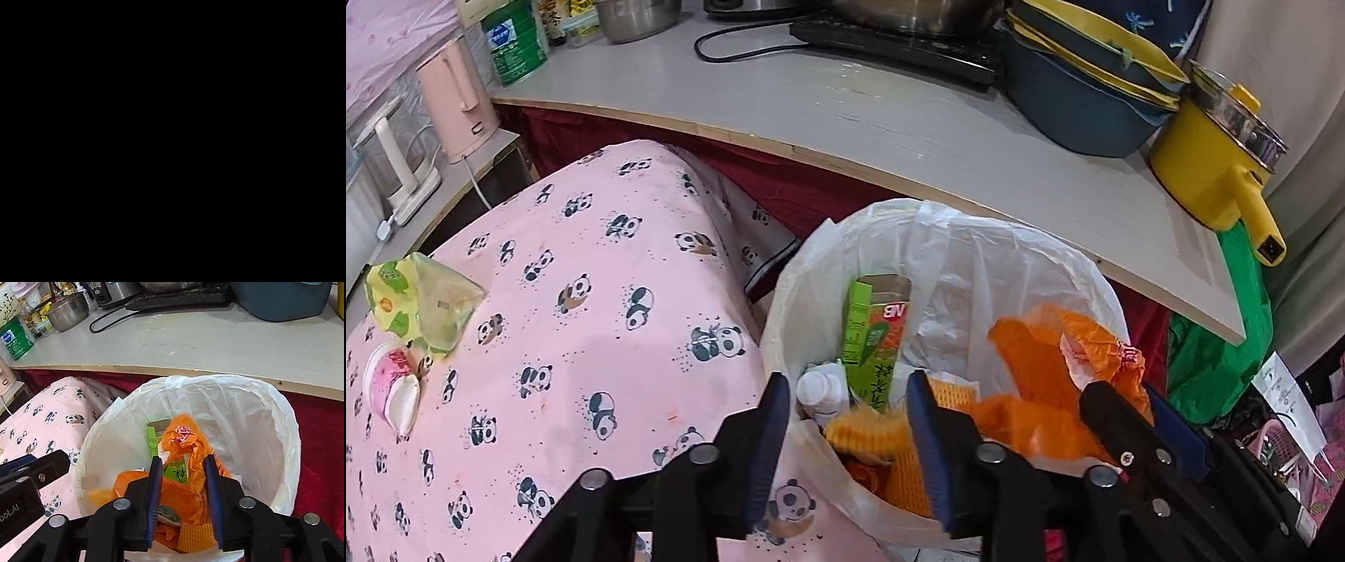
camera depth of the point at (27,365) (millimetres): 641
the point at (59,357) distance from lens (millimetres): 528
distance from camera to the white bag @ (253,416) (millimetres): 267
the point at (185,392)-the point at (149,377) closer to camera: point at (185,392)
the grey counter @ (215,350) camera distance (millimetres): 308
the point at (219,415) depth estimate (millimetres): 312
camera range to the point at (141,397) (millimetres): 316
